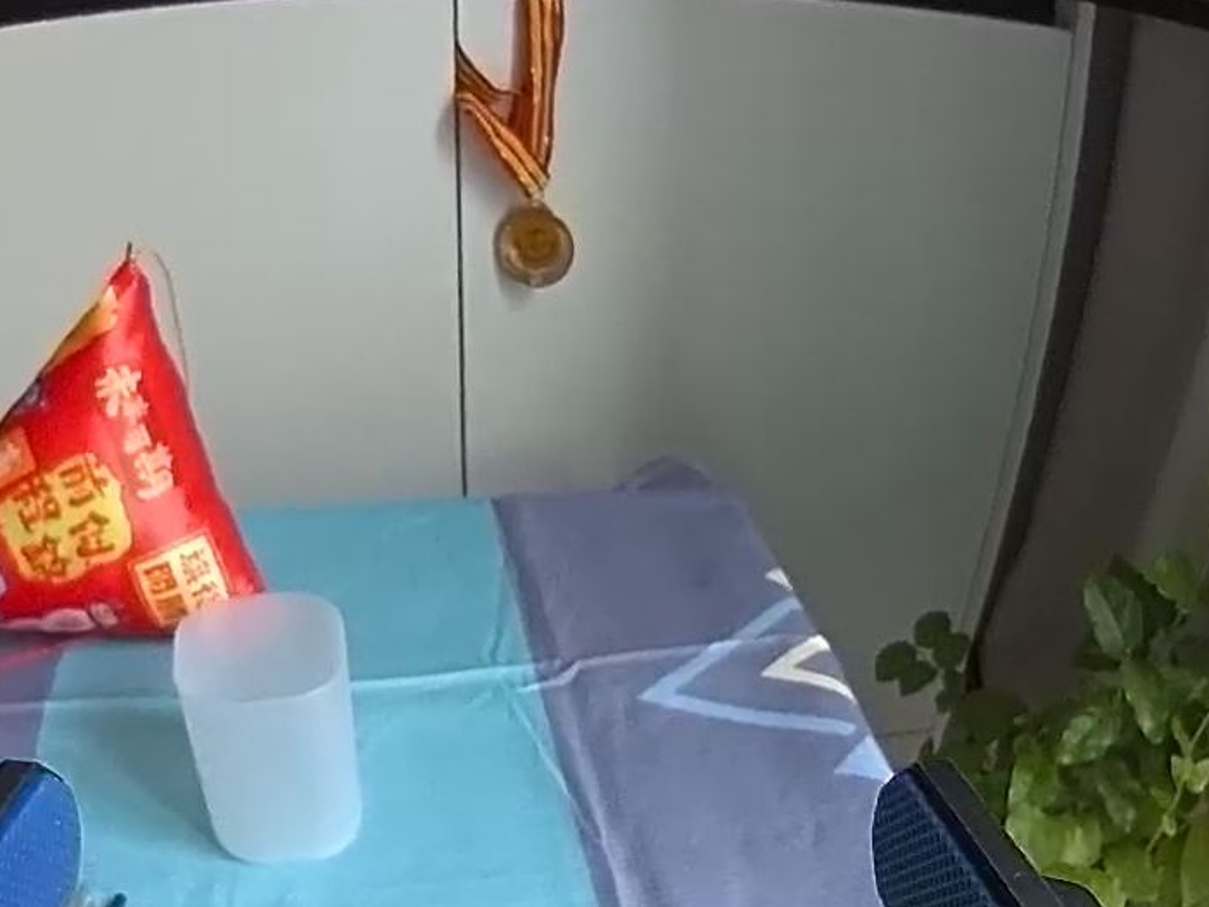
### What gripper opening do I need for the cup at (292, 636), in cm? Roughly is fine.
Around 6 cm.

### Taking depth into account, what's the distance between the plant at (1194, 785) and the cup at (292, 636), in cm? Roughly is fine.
Around 53 cm.

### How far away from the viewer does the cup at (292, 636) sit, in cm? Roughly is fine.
Around 44 cm.

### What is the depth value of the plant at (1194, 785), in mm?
Around 522 mm.

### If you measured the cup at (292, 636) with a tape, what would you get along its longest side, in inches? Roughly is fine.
Around 4 in.

